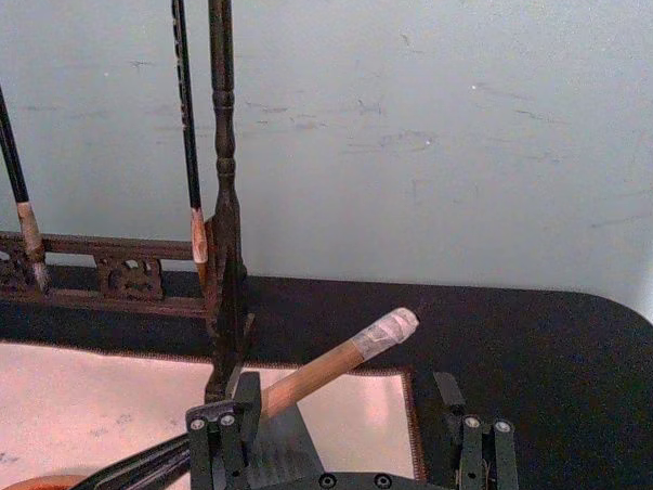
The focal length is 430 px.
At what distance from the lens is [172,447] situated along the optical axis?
0.206m

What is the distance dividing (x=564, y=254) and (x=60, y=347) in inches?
19.29

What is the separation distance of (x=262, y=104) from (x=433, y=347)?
276 mm

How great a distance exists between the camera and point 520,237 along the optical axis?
1.468 ft

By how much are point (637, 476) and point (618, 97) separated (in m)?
0.314

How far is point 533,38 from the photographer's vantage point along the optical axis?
1.222 feet

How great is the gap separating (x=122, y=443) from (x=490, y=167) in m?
0.388

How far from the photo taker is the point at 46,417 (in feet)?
0.946

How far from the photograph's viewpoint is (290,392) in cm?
20.8

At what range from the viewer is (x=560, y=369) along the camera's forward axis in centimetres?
34.7

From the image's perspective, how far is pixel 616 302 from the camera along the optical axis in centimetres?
42.8

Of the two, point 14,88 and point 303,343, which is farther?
point 14,88

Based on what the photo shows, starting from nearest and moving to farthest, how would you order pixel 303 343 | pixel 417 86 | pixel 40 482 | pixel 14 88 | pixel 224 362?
pixel 40 482, pixel 224 362, pixel 303 343, pixel 417 86, pixel 14 88

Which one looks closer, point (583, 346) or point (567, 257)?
point (583, 346)

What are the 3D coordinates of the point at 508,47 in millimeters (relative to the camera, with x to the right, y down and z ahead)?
(161, -175, 377)

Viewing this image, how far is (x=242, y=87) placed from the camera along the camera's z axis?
0.408 meters

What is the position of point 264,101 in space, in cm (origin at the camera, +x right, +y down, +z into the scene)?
(-5.9, -13.8, 41.1)

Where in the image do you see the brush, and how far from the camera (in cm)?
(329, 364), 21.0 cm
